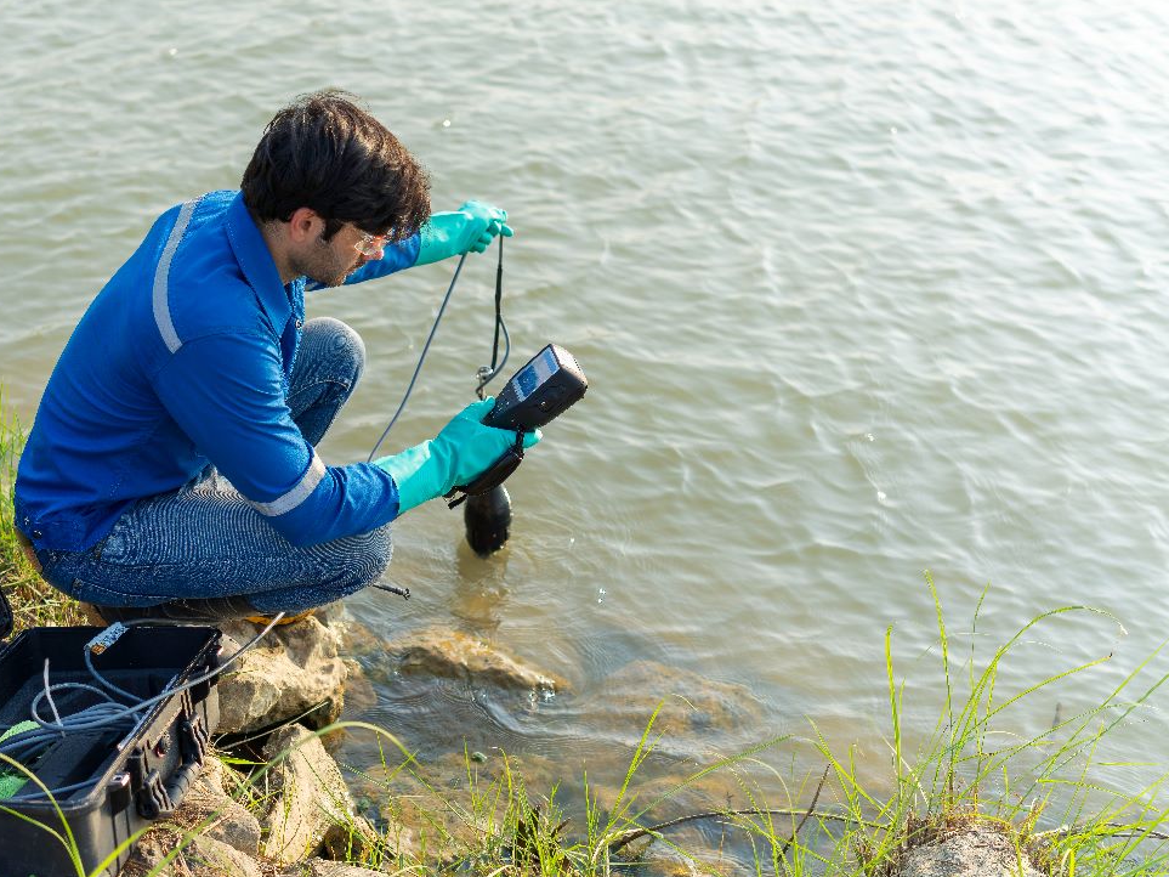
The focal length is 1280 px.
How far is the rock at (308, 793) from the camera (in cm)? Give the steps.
Endpoints: (297, 723), (295, 862)
Physical span ≈ 34.6 cm
Span in the image = sqrt((297 - 295)^2 + (862 - 723)^2) = 139 px
Depth = focal length * physical span / span in the image = 1280 * 34.6 / 139 = 318.6 cm
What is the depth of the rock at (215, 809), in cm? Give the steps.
Endpoints: (179, 807), (260, 844)
Physical span ≈ 19.7 cm
Span in the image = sqrt((260 - 179)^2 + (844 - 807)^2) = 89 px
Depth = focal length * physical span / span in the image = 1280 * 19.7 / 89 = 283.3 cm
